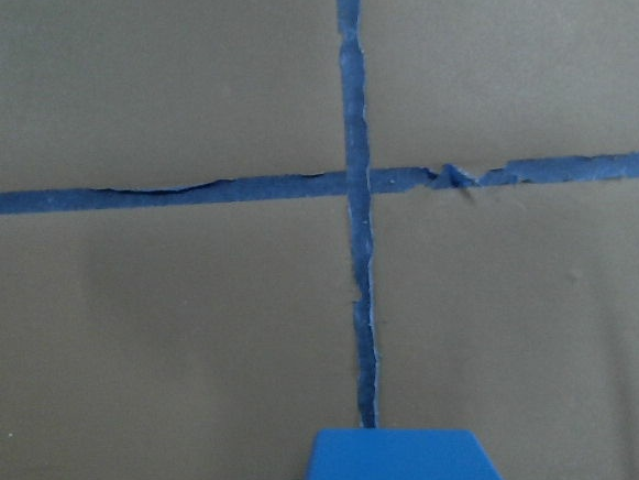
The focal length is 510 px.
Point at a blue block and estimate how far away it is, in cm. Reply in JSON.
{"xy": [363, 464], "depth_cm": 12.9}
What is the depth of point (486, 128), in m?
0.202
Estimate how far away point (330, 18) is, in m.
0.212
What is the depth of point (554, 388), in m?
0.196
